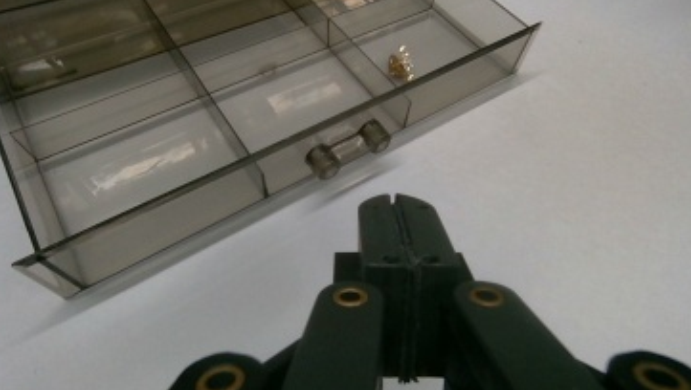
1. From the camera, how far is the spot at pixel (261, 249)?
(1) 13.8 inches (2) 66.5 inches (3) 6.3 inches (4) 30.3 inches
3
2. What's the range from the camera to the spot at pixel (561, 283)?
(1) 6.2 inches (2) 13.0 inches
1
3. What distance separates the spot at pixel (613, 325) from the camera?
(1) 5.8 inches (2) 27.1 inches (3) 58.5 inches (4) 12.6 inches
1
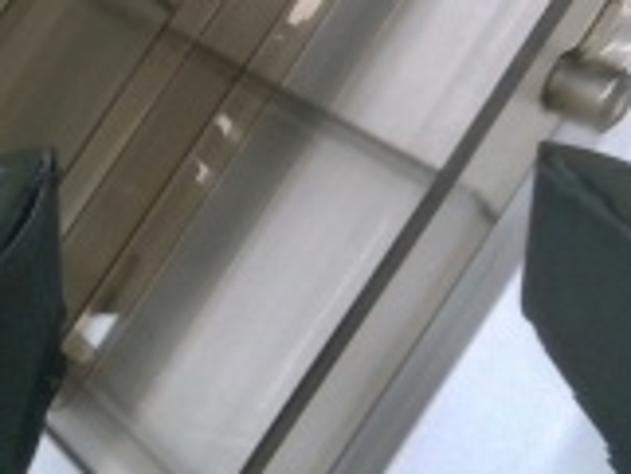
4. From the camera, how far is the spot at pixel (358, 256)?
(1) 6.6 inches (2) 3.2 inches (3) 0.8 inches (4) 1.6 inches
1
5. What's the range from the camera to the spot at pixel (244, 456)?
(1) 6.5 inches (2) 3.6 inches (3) 11.4 inches
1
6. What distance separates the spot at pixel (350, 448) from the camera?
(1) 8.7 inches (2) 6.2 inches
2
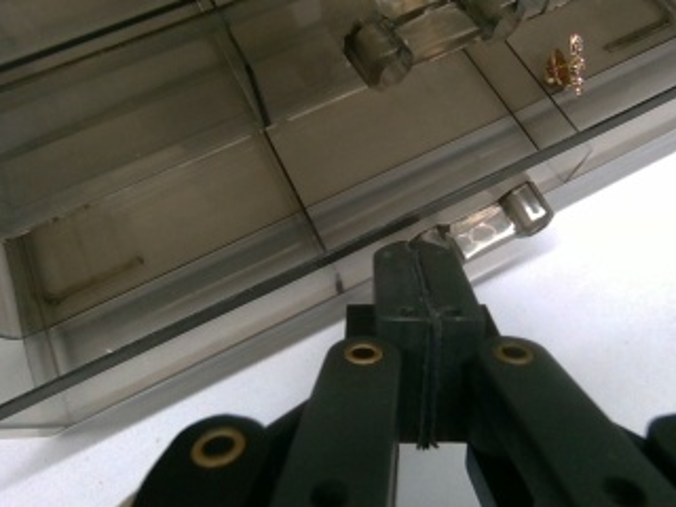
7. From the camera, how far is the spot at pixel (176, 246)?
(1) 8.0 inches (2) 5.2 inches
2
8. What's the range from the camera to the spot at pixel (288, 345)?
(1) 4.8 inches (2) 8.6 inches
1
9. What distance separates the spot at pixel (364, 269) from the camera?
(1) 8.1 inches (2) 4.1 inches
2
